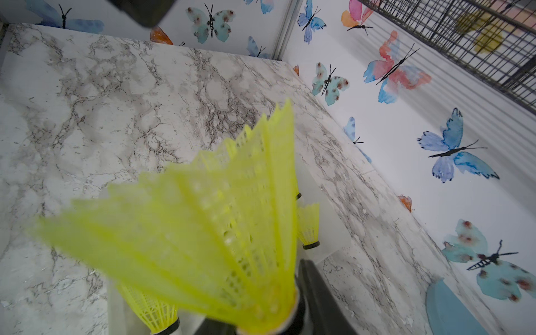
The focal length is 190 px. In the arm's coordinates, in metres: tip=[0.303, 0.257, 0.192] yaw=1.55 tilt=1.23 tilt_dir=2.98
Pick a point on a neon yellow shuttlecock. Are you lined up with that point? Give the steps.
Neon yellow shuttlecock: at (310, 212)
Spot straight below the gripper: (270, 273)
Error right in the picture: about 0.109 m
Error up in the picture: about 0.117 m
Picture right, in the arm's axes = (cos(yaw), sin(yaw)) = (cos(1.55), sin(1.55)) = (0.021, 1.000)
Picture up, in the arm's axes = (-sin(yaw), cos(yaw)) = (-1.000, 0.021)
Move = error right * picture right + error up * picture up = 0.109 * (0.021, 1.000) + 0.117 * (-1.000, 0.021) = (-0.115, 0.111) m
Goal = tip + move = (0.303, 0.257) + (-0.115, 0.111) = (0.188, 0.368) m
Distance to move = sqrt((-0.115)^2 + 0.111^2) = 0.160 m
Lined up (within 0.02 m)? 0.160 >= 0.02, so no
